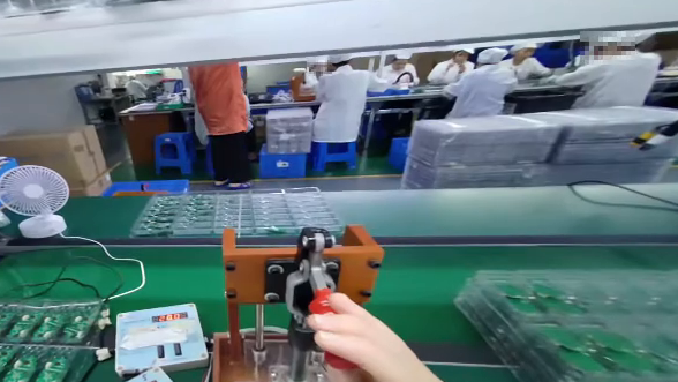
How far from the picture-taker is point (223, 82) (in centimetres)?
248.4

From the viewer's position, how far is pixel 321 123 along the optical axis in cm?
369.9

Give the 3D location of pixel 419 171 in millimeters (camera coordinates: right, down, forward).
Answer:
(432, -143, 2574)

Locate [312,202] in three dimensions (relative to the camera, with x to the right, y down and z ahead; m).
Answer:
(-0.072, 0.041, 1.047)

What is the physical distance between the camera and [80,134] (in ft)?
6.32

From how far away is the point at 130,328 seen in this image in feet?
1.34

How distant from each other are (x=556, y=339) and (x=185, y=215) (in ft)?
2.41

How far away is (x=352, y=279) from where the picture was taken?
312mm

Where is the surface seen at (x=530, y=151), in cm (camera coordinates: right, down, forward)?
(92.6, -24.6, 252.0)

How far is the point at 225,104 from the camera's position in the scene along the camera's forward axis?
8.564 ft

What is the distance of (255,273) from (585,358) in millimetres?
402

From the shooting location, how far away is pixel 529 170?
261.7 cm

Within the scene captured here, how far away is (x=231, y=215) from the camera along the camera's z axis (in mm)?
906

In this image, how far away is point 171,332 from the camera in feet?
1.37
